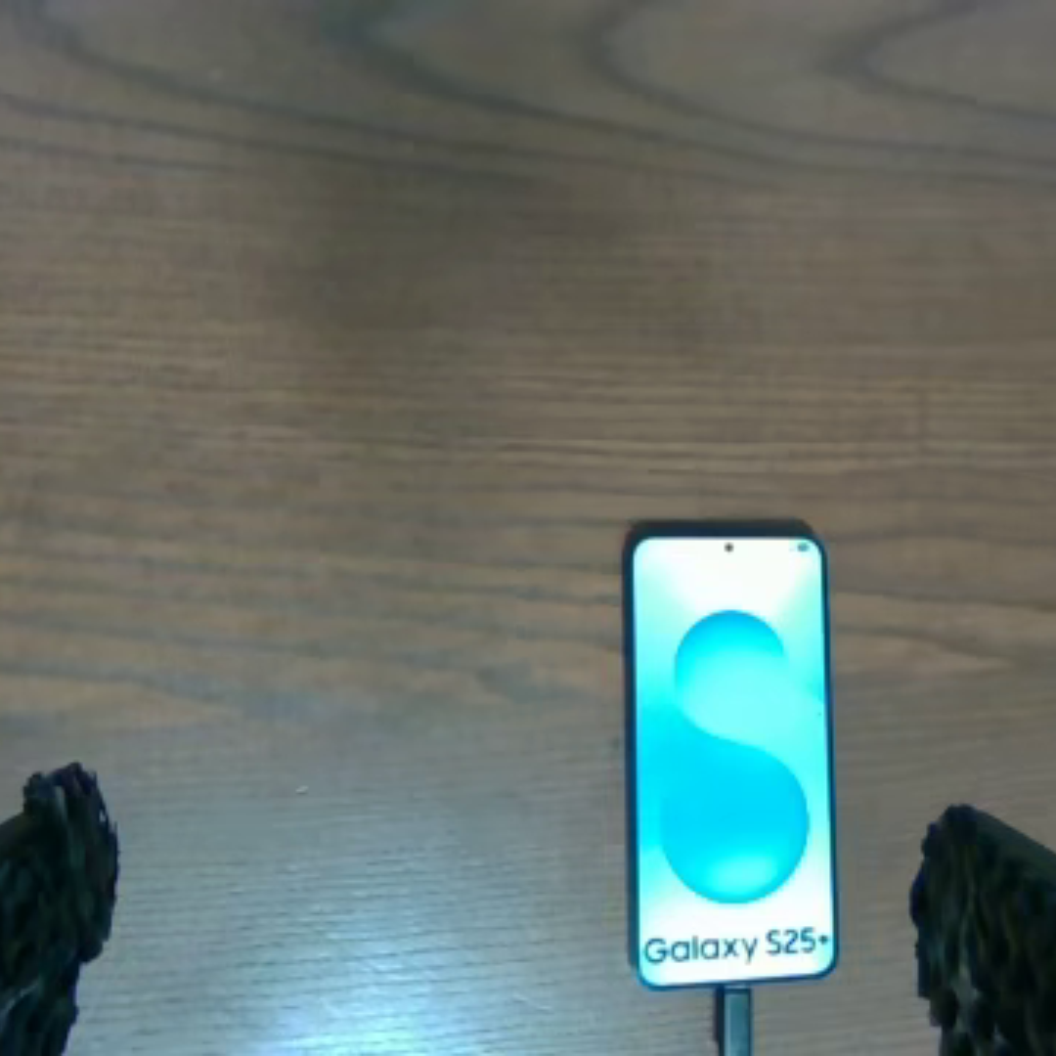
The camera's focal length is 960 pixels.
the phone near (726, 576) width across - 7.5 cm.
